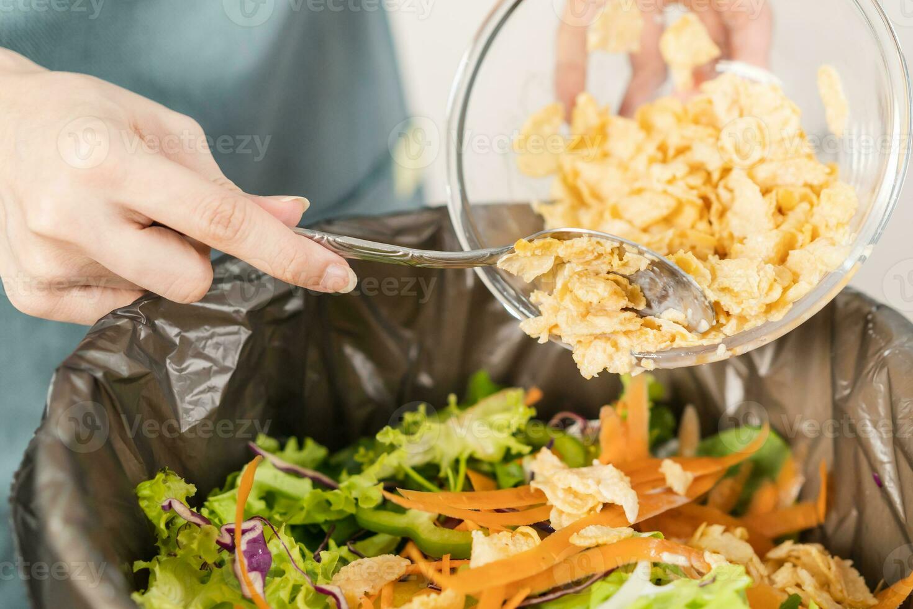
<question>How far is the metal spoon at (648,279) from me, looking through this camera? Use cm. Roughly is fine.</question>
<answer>31 cm</answer>
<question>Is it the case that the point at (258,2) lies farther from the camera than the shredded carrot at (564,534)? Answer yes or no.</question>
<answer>Yes</answer>
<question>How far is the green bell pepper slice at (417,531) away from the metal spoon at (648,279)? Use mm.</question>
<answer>117 mm</answer>
